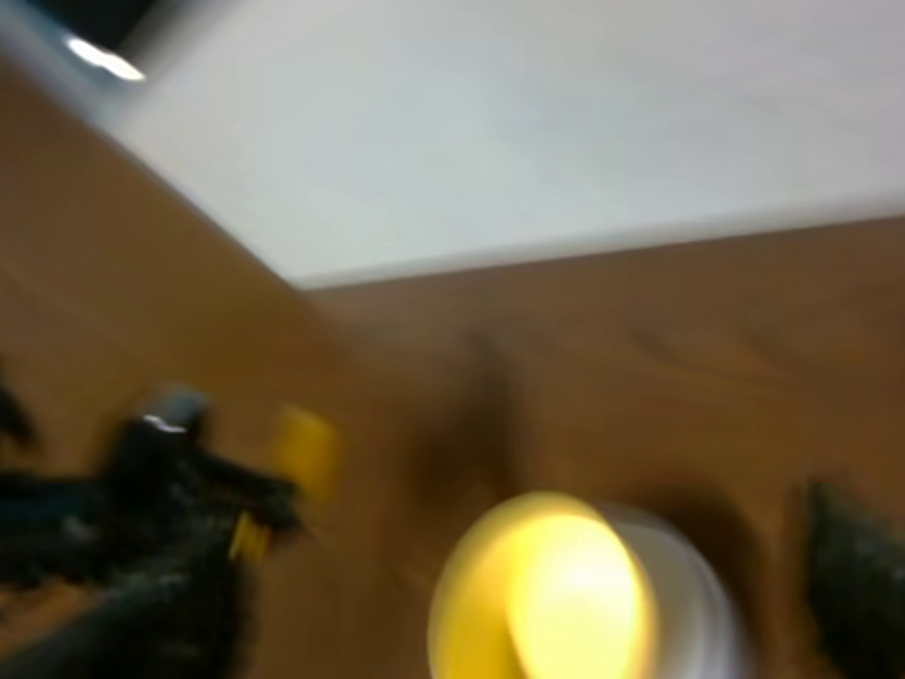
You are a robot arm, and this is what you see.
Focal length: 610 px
Projected onto the approach axis, the distance from the fingertips to the pale yellow bowl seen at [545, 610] comes to 7 inches.
Taken left-right from the claw, the pale yellow bowl is located 1 inch right.
In the end effector frame, the vertical misalignment between the approach axis and the pale yellow bowl is 8 inches down.
